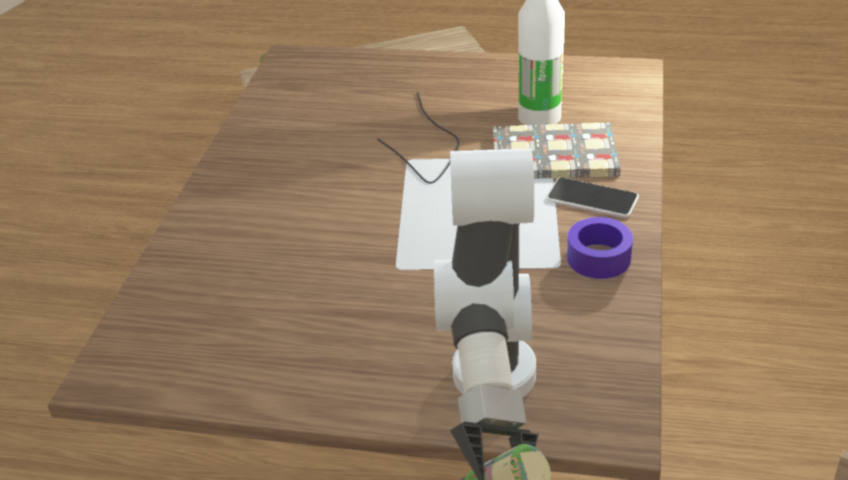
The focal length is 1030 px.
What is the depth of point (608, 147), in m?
2.012
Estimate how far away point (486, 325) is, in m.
1.342
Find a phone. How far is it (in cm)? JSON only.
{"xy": [593, 197], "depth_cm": 190.5}
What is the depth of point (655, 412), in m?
1.499
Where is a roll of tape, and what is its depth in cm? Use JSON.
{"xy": [597, 259], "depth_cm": 171.2}
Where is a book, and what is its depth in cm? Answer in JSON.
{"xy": [564, 148], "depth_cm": 201.7}
